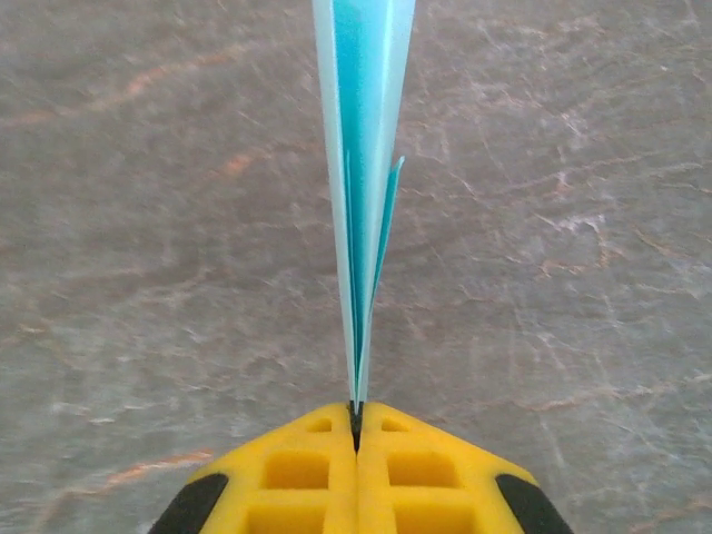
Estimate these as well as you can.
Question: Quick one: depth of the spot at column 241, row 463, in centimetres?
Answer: Estimated at 6.7 centimetres.

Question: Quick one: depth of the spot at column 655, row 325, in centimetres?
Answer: Estimated at 21.1 centimetres.

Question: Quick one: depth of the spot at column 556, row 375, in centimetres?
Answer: Estimated at 20.6 centimetres.

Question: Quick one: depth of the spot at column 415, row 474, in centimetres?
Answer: Estimated at 7.3 centimetres.

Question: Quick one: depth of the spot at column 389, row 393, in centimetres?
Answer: Estimated at 21.0 centimetres.

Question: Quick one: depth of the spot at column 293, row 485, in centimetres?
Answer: Estimated at 7.4 centimetres.

